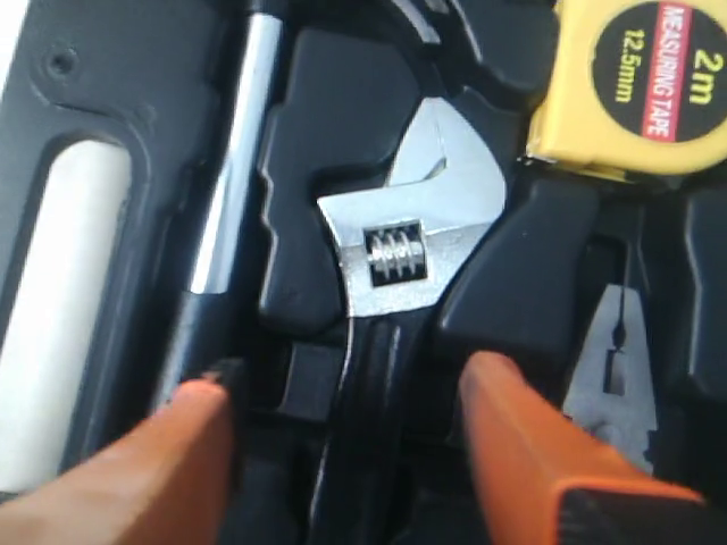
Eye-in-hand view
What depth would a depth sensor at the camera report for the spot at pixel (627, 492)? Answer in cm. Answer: ~7.0 cm
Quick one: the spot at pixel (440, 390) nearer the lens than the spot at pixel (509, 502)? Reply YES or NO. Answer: NO
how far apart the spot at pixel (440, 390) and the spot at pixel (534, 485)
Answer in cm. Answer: ~5.6 cm
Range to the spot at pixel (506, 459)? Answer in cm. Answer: ~8.0 cm
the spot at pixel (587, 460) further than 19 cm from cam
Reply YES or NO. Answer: NO
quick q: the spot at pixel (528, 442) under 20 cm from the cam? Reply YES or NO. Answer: YES
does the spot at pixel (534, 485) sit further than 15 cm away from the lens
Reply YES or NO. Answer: NO
